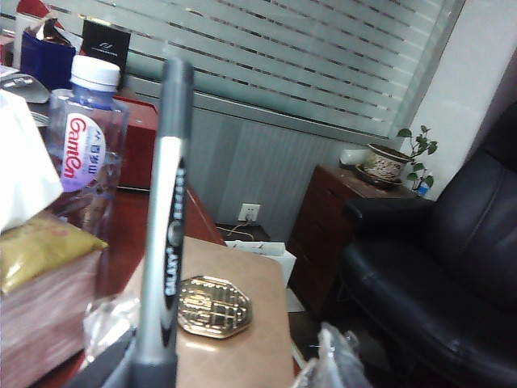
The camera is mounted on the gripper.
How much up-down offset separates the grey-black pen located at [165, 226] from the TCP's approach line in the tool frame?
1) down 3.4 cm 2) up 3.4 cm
2) up 3.4 cm

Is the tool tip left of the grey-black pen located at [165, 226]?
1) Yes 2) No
2) No

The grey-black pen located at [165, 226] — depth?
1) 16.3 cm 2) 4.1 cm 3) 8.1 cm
3) 8.1 cm

